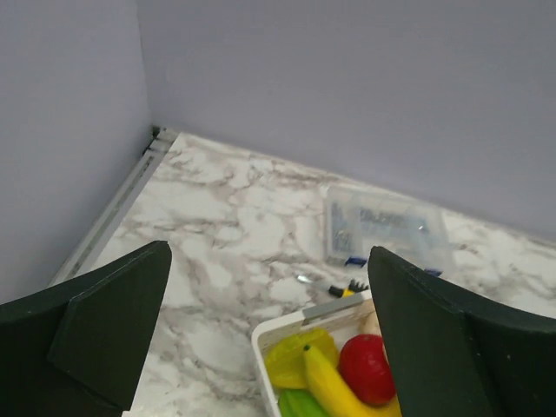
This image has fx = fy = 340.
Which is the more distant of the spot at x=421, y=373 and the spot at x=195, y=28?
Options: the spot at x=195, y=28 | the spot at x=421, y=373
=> the spot at x=195, y=28
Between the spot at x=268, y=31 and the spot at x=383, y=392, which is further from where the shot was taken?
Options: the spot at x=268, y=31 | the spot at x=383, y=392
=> the spot at x=268, y=31
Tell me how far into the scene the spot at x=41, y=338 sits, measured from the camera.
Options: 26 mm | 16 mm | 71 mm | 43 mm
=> 71 mm
